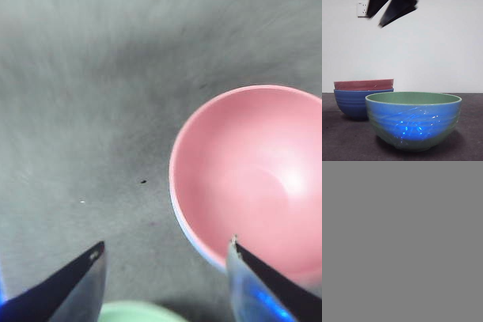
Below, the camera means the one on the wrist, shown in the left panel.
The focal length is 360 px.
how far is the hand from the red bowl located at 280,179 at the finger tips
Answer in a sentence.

It's 22.8 centimeters.

